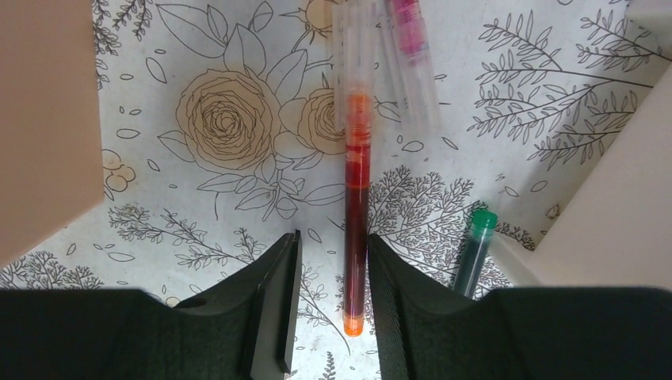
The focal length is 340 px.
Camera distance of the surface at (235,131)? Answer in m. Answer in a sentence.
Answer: The surface at (235,131) is at a depth of 0.133m.
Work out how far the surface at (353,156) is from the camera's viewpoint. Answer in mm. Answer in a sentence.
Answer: The estimated depth of the surface at (353,156) from the camera is 130mm.
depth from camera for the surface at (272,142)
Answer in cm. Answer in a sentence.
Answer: Along the camera's viewing axis, the surface at (272,142) is 13.5cm out.
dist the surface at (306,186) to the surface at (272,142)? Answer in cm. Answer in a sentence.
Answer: A straight line from the surface at (306,186) to the surface at (272,142) would be 2.3cm long.
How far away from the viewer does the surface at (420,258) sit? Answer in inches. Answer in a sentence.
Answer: From the viewpoint of this photo, the surface at (420,258) is 6.2in away.
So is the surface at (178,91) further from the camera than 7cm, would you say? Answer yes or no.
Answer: Yes.
